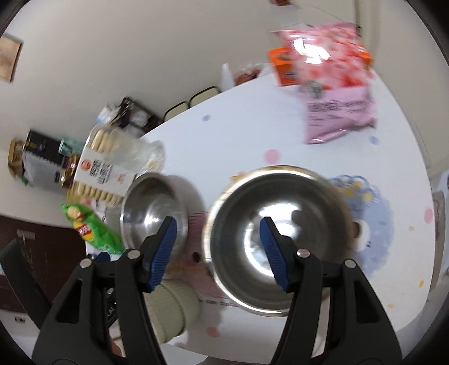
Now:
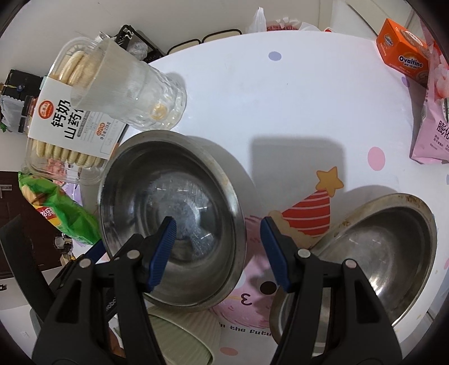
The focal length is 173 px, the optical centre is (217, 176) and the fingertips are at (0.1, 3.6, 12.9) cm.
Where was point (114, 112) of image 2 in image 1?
[126, 166]
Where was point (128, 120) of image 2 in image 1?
[135, 170]
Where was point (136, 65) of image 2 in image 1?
[135, 141]
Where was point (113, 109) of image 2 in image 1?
[126, 164]
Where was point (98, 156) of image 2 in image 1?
[119, 195]
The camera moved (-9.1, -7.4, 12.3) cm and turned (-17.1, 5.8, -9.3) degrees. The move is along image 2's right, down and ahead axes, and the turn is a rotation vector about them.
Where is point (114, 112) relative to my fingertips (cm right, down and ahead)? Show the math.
Match in image 1: (126, 166)
Lens distortion: too large to triangulate
Depth by eye: about 13.7 cm
Right of the camera: about -9.9 cm
Down from the camera: about -6.2 cm
From the fingertips = (right, down, depth) - fingertips = (-9.9, -6.2, 13.7) - (0.1, 3.6, 12.9) = (-10.0, -9.8, 0.8) cm
Between the fingers? no
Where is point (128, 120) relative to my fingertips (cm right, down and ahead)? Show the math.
Match in image 1: (135, 170)
Lens distortion: too large to triangulate
Depth by eye: about 15.9 cm
Right of the camera: about -9.4 cm
Down from the camera: about -6.0 cm
From the fingertips = (right, down, depth) - fingertips = (-9.4, -6.0, 15.9) - (0.1, 3.6, 12.9) = (-9.5, -9.6, 3.0) cm
Between the fingers? no
